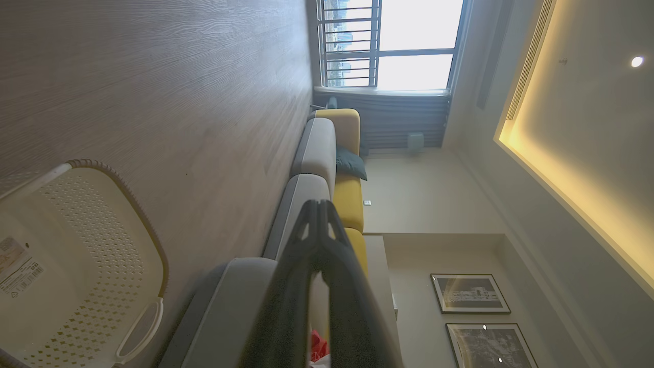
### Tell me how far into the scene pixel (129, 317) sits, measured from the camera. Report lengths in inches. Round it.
16

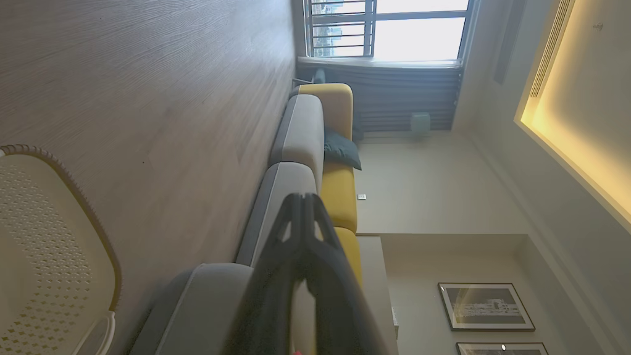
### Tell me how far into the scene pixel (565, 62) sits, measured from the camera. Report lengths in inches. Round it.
116

